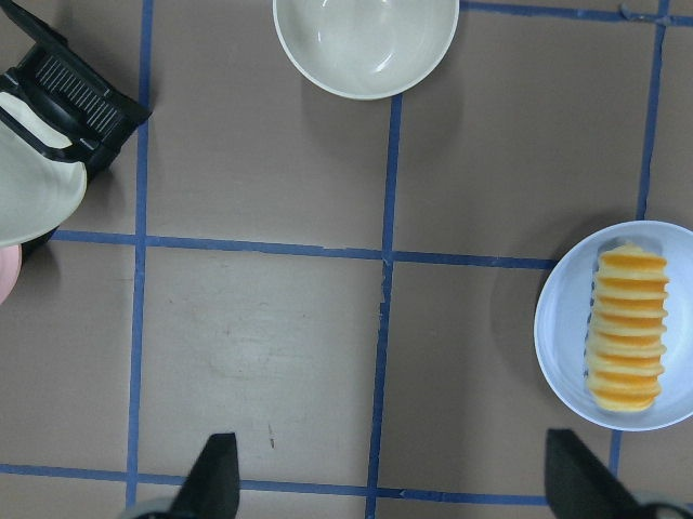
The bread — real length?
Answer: approx. 15.6 cm
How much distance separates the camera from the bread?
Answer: approx. 45.5 cm
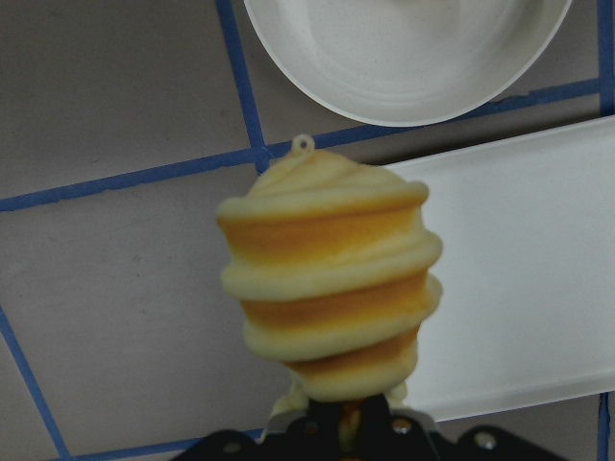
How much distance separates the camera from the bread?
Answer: approx. 10.5 cm
